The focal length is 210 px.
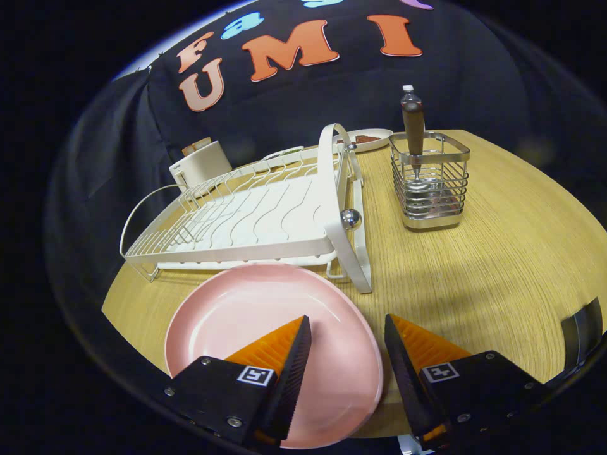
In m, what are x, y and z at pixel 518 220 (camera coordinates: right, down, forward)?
(0.246, -0.013, 0.142)

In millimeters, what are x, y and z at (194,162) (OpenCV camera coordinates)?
(-330, -217, 520)

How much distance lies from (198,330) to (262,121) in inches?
31.18

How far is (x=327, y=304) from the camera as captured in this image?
15.5 centimetres

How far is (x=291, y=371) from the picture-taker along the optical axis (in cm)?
7.5

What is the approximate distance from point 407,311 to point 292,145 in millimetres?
767

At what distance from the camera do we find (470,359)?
4.7cm

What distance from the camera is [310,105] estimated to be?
0.616m

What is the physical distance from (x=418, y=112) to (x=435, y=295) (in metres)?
0.155

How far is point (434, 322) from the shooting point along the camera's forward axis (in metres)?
0.117

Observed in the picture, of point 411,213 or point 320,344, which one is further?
point 411,213

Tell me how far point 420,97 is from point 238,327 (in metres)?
0.825

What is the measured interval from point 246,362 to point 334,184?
4.65 inches

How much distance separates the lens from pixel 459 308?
116 mm

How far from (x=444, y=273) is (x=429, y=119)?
0.696m

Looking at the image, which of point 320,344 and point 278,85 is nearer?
point 320,344

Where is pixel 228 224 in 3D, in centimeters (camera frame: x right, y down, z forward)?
(-12.8, -0.6, 33.7)

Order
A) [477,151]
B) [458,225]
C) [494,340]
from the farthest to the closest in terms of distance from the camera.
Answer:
1. [477,151]
2. [458,225]
3. [494,340]

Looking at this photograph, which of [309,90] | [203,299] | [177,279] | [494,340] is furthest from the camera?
[309,90]

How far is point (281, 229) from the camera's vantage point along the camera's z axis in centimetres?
26.6

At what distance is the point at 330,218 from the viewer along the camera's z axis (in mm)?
107

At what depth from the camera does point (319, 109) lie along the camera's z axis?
2.034ft

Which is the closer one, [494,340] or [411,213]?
[494,340]
